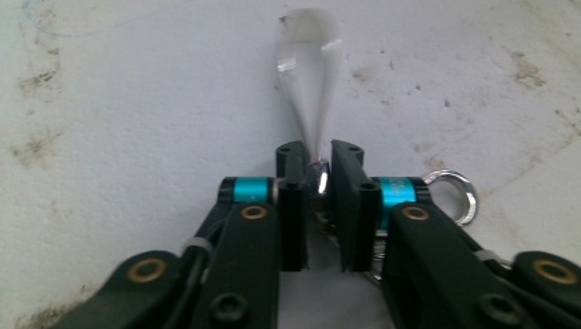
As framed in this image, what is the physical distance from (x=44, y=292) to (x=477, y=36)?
0.211 meters

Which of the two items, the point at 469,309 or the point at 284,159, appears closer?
the point at 469,309

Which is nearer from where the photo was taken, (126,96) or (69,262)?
(69,262)

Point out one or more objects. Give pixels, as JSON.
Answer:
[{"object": "silver key ring", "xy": [455, 196]}]

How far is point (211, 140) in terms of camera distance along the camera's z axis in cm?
12.4

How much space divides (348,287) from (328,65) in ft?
0.318

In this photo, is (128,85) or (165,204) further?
(128,85)

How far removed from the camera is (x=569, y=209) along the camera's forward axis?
0.357ft

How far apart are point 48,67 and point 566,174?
231 millimetres

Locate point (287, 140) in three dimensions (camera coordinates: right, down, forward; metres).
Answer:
(-0.001, -0.010, 0.118)

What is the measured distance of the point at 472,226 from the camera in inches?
4.20

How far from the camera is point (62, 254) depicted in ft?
0.343

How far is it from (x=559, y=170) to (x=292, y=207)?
112 mm

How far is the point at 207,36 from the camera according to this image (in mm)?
150

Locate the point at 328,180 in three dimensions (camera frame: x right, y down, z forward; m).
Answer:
(0.012, 0.005, 0.098)

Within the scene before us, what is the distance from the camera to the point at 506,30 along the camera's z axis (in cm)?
14.8

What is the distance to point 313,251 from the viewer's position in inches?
3.75

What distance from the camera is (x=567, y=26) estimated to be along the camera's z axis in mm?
149
